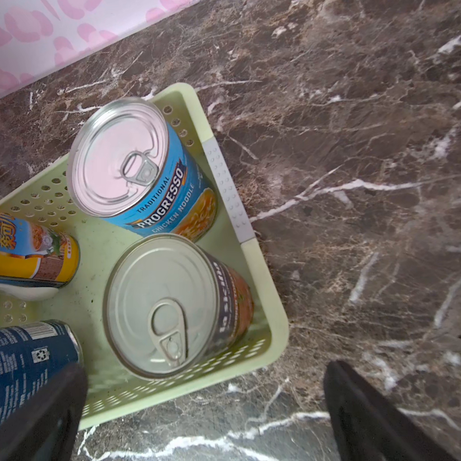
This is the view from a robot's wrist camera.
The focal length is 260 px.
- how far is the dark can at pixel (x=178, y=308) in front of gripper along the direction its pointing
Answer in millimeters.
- 47 millimeters
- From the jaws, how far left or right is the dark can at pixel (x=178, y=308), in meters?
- 0.014 meters to the left
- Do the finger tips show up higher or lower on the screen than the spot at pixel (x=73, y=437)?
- higher
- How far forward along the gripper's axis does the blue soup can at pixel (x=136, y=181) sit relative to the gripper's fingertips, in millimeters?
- 105 millimeters
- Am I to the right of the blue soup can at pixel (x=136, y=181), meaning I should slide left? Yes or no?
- yes
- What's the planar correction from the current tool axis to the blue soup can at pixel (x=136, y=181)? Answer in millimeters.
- 45 millimeters to the left, then 38 millimeters up
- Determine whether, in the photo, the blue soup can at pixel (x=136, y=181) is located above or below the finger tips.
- above
